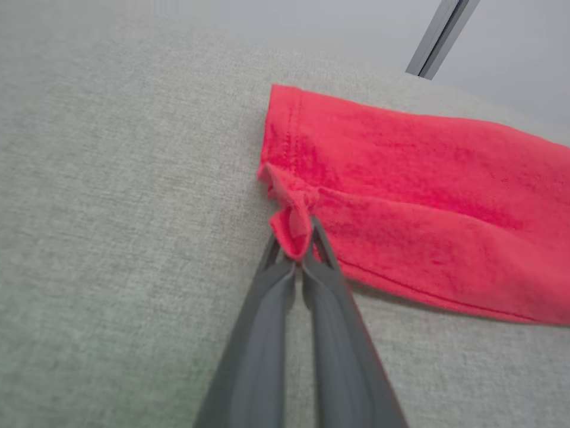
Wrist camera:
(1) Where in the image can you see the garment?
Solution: (x=460, y=196)
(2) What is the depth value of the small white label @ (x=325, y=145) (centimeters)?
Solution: I don't see any small white label in this image.
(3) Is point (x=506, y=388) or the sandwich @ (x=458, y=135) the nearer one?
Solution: I'd need a view that shows the sandwich, and this one doesn't.
